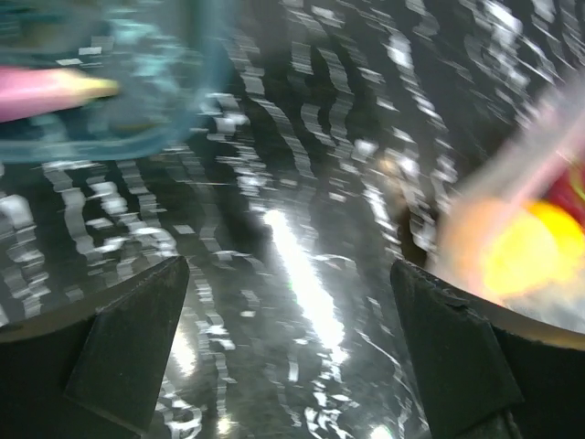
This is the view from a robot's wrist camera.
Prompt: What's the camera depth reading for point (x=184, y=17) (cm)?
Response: 30.6

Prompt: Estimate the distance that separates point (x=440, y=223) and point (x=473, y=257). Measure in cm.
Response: 7.3

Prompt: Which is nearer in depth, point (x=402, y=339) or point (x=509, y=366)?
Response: point (x=509, y=366)

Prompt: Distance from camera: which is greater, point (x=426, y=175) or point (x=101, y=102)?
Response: point (x=426, y=175)

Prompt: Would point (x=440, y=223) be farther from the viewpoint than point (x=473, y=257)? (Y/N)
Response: Y.

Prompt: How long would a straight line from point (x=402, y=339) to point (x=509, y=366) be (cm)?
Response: 31.0

